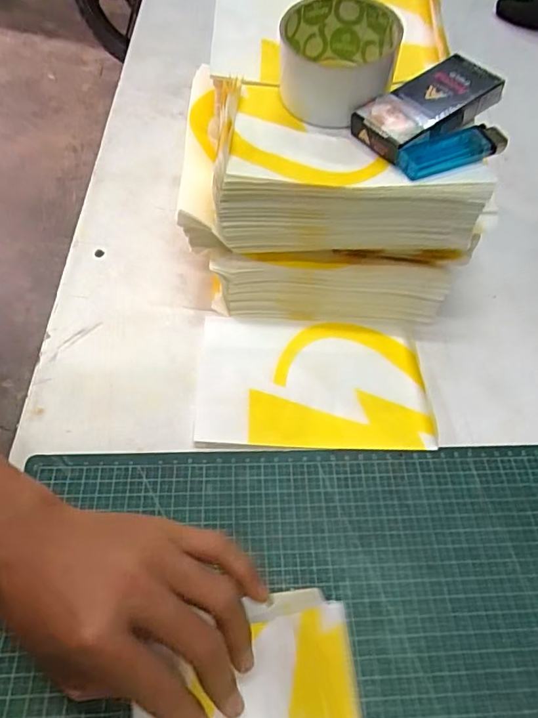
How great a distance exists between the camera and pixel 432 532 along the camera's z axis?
1.125 feet

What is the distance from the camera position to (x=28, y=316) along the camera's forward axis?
4.062 ft

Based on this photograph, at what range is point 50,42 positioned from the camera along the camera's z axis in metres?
2.11

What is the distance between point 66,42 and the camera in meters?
2.09

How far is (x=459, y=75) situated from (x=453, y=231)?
113 mm

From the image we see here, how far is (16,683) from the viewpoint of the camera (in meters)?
0.28

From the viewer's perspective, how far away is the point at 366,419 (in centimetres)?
38.8

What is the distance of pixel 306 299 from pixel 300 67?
0.550 ft

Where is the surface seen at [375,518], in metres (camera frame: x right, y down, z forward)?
(0.071, 0.106, 0.345)

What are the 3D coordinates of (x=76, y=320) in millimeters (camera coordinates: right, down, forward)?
(-158, -32, 426)

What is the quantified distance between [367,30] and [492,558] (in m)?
0.38

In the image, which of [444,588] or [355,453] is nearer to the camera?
[444,588]

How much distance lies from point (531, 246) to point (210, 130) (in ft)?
1.09

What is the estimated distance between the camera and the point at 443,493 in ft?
1.18

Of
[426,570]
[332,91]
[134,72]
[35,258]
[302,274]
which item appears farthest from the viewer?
[35,258]

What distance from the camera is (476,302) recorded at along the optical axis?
0.47 metres

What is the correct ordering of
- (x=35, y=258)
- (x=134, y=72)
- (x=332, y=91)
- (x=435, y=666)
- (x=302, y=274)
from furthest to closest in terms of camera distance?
(x=35, y=258)
(x=134, y=72)
(x=302, y=274)
(x=332, y=91)
(x=435, y=666)

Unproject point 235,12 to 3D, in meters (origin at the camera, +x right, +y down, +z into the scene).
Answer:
(-0.028, -0.292, 0.438)

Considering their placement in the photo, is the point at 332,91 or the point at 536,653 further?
the point at 332,91

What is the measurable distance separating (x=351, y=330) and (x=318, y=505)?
0.503 ft

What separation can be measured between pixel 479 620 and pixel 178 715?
0.609ft

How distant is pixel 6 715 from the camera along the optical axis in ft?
0.89

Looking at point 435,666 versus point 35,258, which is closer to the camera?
point 435,666
